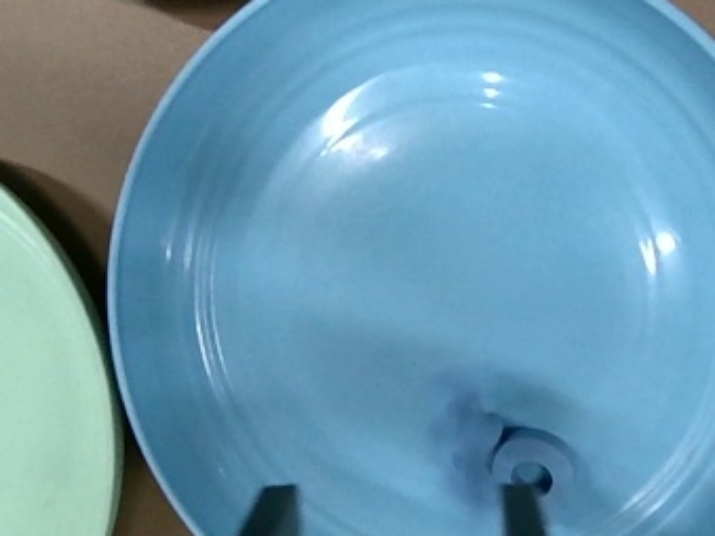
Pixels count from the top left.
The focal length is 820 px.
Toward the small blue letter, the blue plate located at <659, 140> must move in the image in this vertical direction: down.
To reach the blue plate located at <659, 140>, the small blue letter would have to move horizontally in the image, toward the right.
